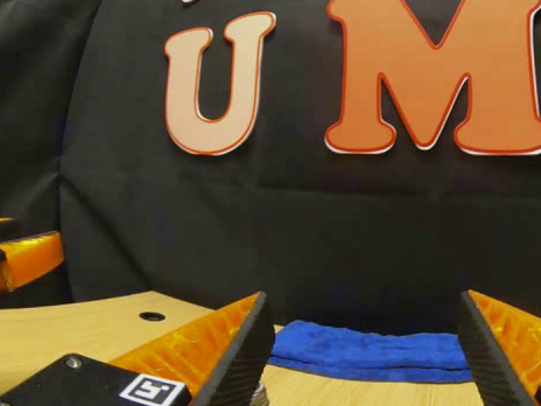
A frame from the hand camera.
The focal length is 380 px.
How far away does the spot at (344, 60) sit from the point where this was shot? [inches]
Answer: 22.4 inches
need distance the spot at (457, 250) to the spot at (113, 249)
[inches]
Answer: 32.3 inches
Farther one, the spot at (504, 28) or the spot at (113, 249)?
Answer: the spot at (113, 249)
Which of the spot at (103, 69) or the spot at (448, 307) is the shorter distance from the camera?
Answer: the spot at (448, 307)
Estimate depth: the spot at (61, 84). [inches]
Answer: 36.7 inches
From the spot at (103, 69), how far is the spot at (504, 28)? [inches]
Answer: 39.7 inches
